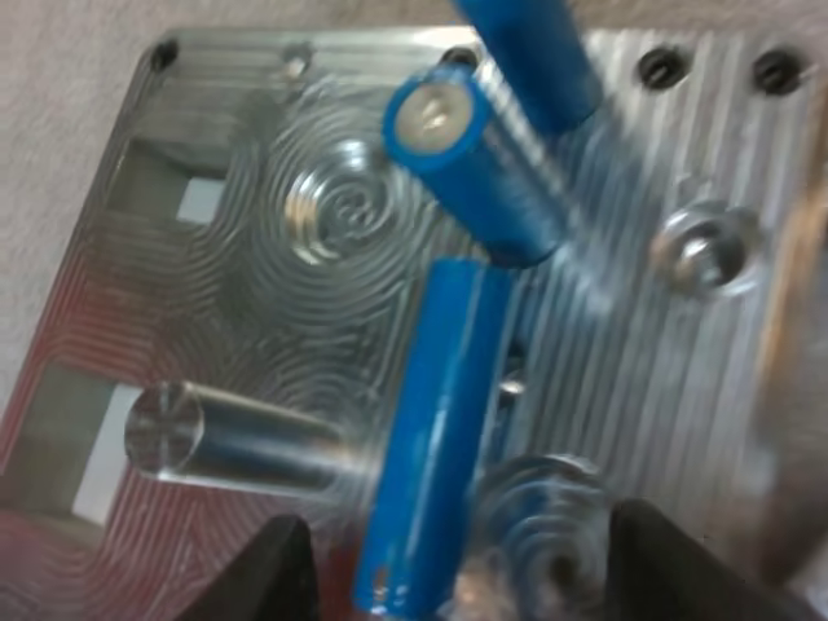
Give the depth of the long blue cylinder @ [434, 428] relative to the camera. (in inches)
about 5.5 inches
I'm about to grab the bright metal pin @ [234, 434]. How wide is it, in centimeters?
about 1.7 centimeters
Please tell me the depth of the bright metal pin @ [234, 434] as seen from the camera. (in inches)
about 5.4 inches
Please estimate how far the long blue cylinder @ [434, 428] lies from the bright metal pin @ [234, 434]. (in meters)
about 0.034 meters
